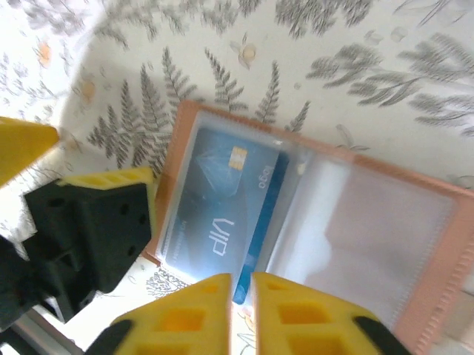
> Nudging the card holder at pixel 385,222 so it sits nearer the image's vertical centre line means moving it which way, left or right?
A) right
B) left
B
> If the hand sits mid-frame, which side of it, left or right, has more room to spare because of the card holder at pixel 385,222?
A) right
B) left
B
